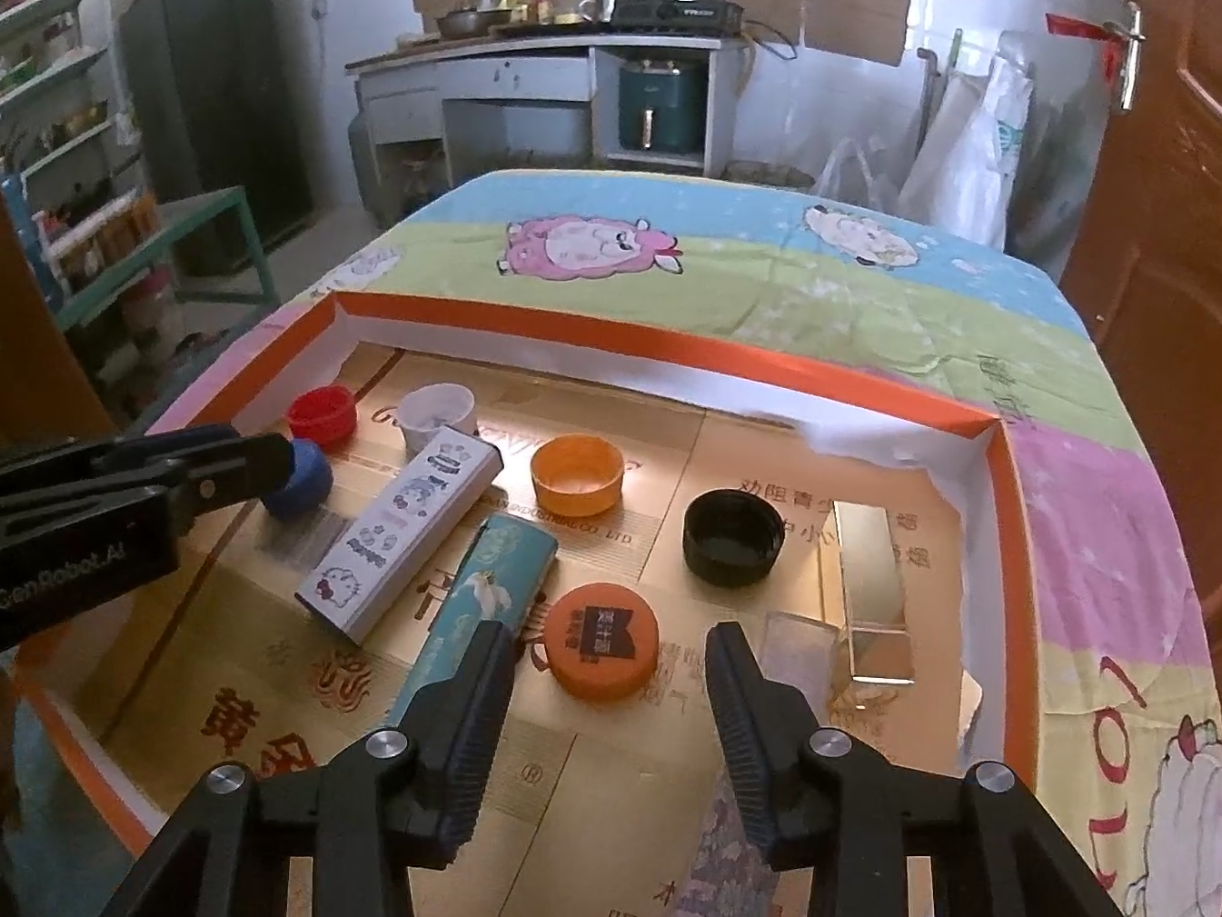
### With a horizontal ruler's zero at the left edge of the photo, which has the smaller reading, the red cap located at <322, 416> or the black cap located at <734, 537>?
The red cap

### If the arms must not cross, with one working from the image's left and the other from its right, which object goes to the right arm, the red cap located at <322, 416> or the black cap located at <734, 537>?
The black cap

